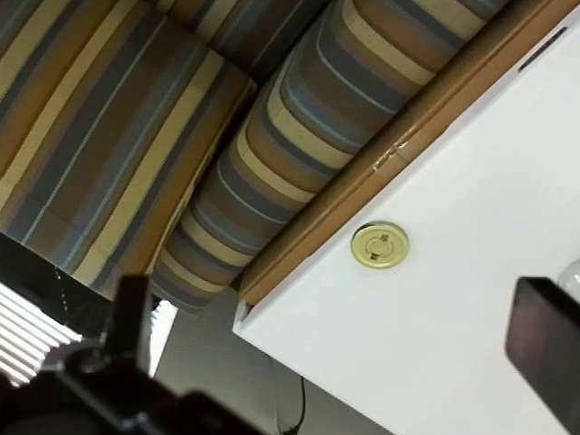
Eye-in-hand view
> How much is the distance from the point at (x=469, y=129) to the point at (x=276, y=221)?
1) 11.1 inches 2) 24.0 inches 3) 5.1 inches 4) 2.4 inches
1
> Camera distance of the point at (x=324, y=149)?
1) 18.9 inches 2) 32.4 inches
2
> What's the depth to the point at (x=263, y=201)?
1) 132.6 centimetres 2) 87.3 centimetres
2
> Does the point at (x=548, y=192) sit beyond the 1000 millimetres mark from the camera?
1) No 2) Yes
1
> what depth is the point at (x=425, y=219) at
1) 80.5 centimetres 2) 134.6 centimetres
1
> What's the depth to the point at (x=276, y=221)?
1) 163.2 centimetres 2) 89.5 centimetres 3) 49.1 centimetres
2
